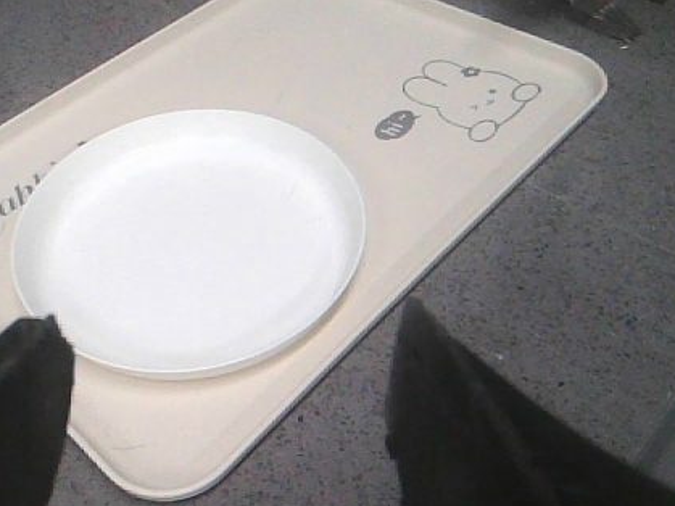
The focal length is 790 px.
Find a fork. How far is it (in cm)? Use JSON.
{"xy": [595, 5], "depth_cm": 55.3}
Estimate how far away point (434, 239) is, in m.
0.41
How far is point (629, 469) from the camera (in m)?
0.08
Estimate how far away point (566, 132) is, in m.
0.45
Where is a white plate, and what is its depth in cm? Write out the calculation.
Pixel: (194, 237)
Endpoints: (13, 244), (363, 244)
Apparent size = 363 − 13 = 350 px
Physical size ≈ 18.4 cm
Depth = focal length × physical size ÷ apparent size = 790 × 18.4 ÷ 350 = 41.5 cm
